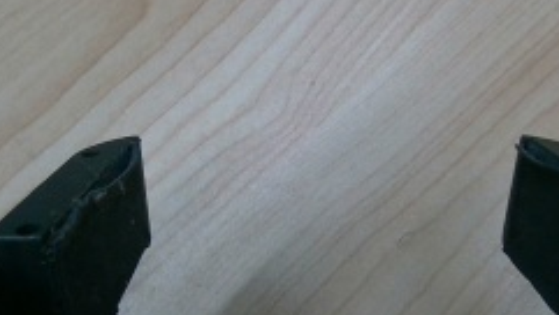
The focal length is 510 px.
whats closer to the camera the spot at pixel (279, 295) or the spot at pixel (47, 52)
the spot at pixel (279, 295)

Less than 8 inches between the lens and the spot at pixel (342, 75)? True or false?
true

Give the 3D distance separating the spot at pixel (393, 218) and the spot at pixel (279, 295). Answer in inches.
around 1.3 inches

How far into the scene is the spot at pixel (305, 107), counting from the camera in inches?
around 5.7 inches

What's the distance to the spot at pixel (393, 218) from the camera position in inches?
around 4.9 inches

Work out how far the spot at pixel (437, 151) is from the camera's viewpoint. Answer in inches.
around 5.2 inches

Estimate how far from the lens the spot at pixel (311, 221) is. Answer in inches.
around 5.0 inches

